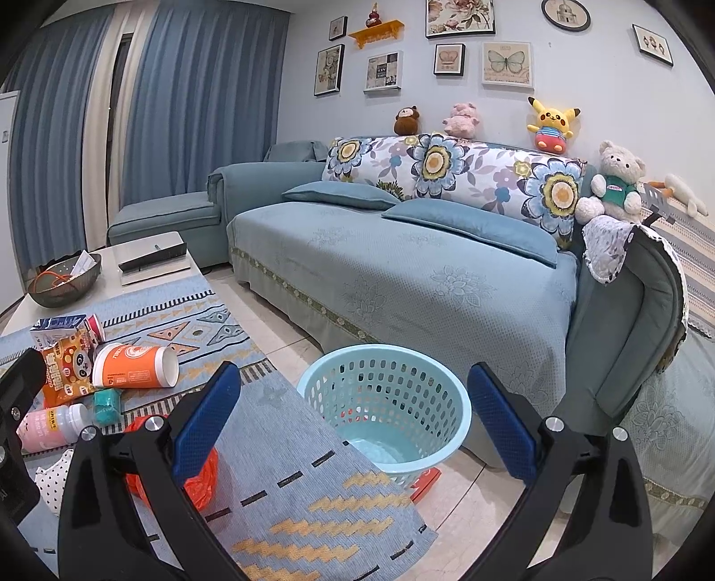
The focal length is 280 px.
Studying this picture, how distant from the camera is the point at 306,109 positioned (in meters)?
2.002

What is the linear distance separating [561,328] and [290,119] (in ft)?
8.666

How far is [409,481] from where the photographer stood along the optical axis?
1.124ft

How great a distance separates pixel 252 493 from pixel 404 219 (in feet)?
3.181

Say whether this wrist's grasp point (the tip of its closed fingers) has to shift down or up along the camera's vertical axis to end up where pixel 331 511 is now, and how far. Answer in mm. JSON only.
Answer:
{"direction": "down", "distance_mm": 153}

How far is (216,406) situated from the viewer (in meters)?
0.081

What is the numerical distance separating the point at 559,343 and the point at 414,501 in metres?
0.426

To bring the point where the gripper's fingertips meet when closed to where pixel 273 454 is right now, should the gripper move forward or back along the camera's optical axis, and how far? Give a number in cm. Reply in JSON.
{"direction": "forward", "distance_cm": 10.0}

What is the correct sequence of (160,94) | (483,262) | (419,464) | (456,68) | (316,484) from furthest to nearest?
(160,94), (456,68), (483,262), (419,464), (316,484)

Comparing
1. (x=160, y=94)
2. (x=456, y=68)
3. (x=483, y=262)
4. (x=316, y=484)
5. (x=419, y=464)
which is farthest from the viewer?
(x=160, y=94)

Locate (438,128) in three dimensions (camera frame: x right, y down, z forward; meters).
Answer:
(0.452, -0.905, 1.303)

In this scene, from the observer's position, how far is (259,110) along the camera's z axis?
215.6 cm

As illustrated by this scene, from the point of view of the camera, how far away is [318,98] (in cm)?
187.1

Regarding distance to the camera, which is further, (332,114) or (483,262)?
(332,114)

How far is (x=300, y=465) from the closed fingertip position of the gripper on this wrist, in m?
0.170

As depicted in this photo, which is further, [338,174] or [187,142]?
[187,142]

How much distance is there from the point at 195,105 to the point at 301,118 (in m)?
1.015

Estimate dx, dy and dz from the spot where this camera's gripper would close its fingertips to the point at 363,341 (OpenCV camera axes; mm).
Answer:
(17, 107, 650)

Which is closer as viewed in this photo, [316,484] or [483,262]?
[316,484]

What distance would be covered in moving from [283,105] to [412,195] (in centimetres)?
197.1

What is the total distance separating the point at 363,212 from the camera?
110.8 cm

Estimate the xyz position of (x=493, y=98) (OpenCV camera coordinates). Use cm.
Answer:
(68.9, -97.6, 101.8)

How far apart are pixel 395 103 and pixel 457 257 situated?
1.310 metres

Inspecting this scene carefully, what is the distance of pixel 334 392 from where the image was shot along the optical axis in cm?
49.9

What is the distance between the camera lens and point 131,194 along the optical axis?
1674mm

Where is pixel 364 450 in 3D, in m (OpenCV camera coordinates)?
(0.016, 0.359, 0.547)

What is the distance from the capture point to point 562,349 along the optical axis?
16.34 inches
